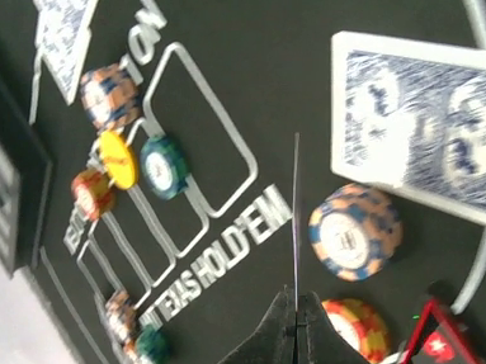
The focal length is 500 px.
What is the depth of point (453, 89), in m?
0.180
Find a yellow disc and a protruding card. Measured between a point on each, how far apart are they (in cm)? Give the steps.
Yellow disc: at (117, 156), depth ~ 39.0 cm
Protruding card: at (435, 122), depth ~ 19.1 cm
Offset in the image plane ~ 19.8 cm
Depth offset = 39.0 - 19.1 = 19.9 cm
Straight-line distance = sqrt(offset in the image plane**2 + depth offset**2) = sqrt(19.8**2 + 19.9**2) = 28.1 cm
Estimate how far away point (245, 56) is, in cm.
24.8
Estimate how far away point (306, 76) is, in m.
0.226
